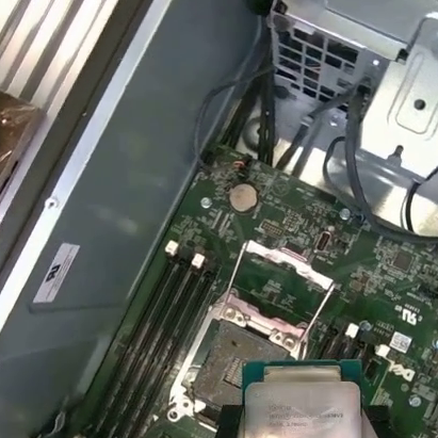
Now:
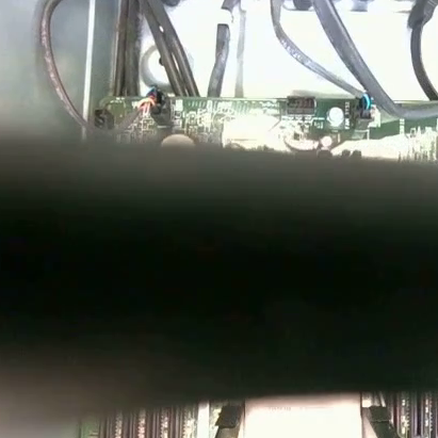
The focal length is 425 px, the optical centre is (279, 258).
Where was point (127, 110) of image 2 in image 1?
[225, 158]
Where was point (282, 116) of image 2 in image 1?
[314, 200]
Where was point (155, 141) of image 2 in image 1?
[233, 182]
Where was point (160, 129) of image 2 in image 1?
[239, 176]
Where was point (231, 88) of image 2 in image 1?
[293, 166]
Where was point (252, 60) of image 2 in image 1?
[313, 154]
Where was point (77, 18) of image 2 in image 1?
[221, 97]
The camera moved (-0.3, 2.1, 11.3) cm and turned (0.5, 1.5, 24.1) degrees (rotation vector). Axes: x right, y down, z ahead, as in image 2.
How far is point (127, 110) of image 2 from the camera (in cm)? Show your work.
Match in image 1: (225, 158)
Lens distortion: small
Without the rotation = (225, 158) rotated by (-0.5, -1.5, -24.1) degrees = (179, 194)
Disparity in y = 194 - 110 = 84 px
Pixels from centre = 194 - 258 = -64 px
Depth = (focal length * move down - pixels from centre * move ahead) / disparity = (425 * 2.1 - (-64) * 11.3) / 84 = (892.5 - (-723.2)) / 84 = 1615.7 / 84 = 19.2 cm
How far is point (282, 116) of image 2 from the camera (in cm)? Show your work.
Match in image 1: (314, 200)
Lens distortion: small
Without the rotation = (314, 200) rotated by (-0.5, -1.5, -24.1) degrees = (277, 197)
Disparity in y = 197 - 116 = 81 px
Pixels from centre = 197 - 258 = -61 px
Depth = (focal length * move down - pixels from centre * move ahead) / disparity = (425 * 2.1 - (-61) * 11.3) / 81 = (892.5 - (-689.3)) / 81 = 1581.8 / 81 = 19.5 cm
